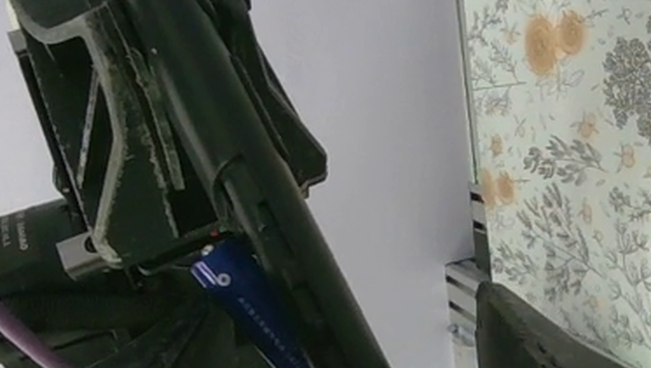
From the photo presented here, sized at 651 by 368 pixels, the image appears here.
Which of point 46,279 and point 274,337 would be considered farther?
point 46,279

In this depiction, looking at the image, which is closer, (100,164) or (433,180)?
(100,164)

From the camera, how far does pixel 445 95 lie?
2.574 ft

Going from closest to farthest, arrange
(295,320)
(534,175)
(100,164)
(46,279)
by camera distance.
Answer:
1. (295,320)
2. (100,164)
3. (46,279)
4. (534,175)

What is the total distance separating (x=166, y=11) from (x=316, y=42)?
61.7 cm

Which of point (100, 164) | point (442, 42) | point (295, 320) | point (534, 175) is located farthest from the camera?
point (442, 42)

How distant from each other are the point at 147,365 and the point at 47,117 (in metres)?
0.156

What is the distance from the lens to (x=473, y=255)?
818mm

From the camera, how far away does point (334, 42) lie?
29.29 inches

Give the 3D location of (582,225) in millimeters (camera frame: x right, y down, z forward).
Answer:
(189, 31, 548)

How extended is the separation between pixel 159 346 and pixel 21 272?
0.191 meters

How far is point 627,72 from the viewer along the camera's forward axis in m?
0.469

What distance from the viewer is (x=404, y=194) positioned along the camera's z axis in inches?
31.01

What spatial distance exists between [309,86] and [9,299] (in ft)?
1.625

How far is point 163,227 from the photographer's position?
196 millimetres

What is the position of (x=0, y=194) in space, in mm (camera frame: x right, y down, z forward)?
(-285, 10, 677)

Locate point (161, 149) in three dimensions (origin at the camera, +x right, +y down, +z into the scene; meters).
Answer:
(-0.036, -0.008, 0.168)

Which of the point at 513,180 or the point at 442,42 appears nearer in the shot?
the point at 513,180

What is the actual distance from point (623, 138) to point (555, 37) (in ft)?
0.324

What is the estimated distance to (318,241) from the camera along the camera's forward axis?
119 millimetres

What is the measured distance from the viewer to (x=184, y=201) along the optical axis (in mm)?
192

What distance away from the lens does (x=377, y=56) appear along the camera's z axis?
75.8 cm

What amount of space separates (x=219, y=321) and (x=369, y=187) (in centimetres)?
65.0
